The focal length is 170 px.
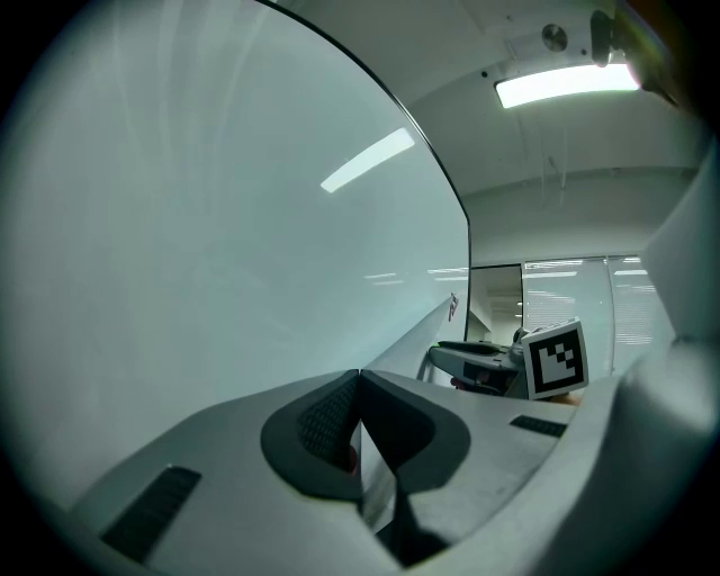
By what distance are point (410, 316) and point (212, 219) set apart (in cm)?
19.9

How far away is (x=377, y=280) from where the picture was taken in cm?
15.5

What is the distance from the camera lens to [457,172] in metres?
1.92

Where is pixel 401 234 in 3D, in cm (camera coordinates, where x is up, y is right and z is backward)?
(6.1, 4.7, -18.5)

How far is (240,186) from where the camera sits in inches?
2.97

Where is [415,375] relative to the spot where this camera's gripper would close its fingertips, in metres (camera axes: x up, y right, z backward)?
(-0.064, 0.067, -0.098)

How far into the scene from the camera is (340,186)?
125mm

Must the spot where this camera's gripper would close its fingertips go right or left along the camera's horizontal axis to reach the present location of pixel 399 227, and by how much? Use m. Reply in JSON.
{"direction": "right", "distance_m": 0.037}

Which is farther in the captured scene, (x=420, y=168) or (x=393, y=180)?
(x=420, y=168)

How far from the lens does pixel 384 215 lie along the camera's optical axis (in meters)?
0.16

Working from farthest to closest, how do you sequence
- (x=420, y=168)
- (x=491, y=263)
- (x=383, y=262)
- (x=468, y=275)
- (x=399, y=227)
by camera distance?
(x=491, y=263)
(x=468, y=275)
(x=420, y=168)
(x=399, y=227)
(x=383, y=262)

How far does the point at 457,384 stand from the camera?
0.21 m

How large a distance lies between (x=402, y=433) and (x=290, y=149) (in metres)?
0.18

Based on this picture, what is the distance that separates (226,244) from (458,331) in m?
0.43

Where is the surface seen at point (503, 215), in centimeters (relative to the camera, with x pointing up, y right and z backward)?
(108.3, 212.0, -195.4)

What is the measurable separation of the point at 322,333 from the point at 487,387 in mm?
215

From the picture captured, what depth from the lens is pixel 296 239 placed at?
0.331 ft

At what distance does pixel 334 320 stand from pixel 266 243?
0.07 m

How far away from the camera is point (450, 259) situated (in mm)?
313

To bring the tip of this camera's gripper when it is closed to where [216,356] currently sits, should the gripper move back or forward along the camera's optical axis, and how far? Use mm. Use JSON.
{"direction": "back", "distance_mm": 42}

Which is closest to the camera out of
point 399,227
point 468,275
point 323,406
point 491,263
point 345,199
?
point 323,406

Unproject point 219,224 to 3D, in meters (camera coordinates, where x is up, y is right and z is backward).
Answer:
(0.033, -0.073, -0.070)

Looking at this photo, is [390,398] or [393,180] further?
[393,180]

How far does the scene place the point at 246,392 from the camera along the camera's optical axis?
77 millimetres

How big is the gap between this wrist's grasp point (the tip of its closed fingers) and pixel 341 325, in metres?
0.04

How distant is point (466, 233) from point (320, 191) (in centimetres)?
49.1

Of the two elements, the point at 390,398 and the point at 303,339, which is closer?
the point at 390,398
